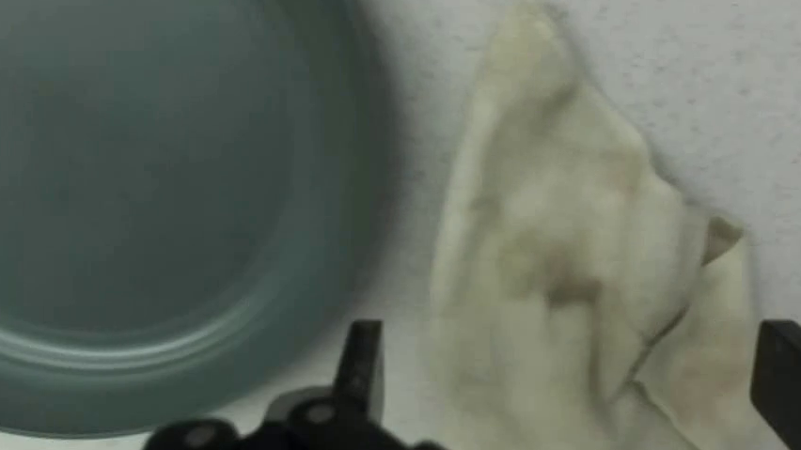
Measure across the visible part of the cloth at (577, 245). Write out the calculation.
Real size ≈ 13.4 cm
Opposite edges: (434, 250), (749, 241)
Size in pixels = sqrt((749 - 434)^2 + (250 - 241)^2) = 315 px
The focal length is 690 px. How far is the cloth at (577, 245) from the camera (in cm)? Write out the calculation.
Depth = focal length * real size / size in pixels = 690 * 13.4 / 315 = 29.4 cm
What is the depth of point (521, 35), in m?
0.269
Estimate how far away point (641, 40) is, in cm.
27.4
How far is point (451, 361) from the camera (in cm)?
29.1
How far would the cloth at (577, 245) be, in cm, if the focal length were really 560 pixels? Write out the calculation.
Depth = focal length * real size / size in pixels = 560 * 13.4 / 315 = 23.8 cm
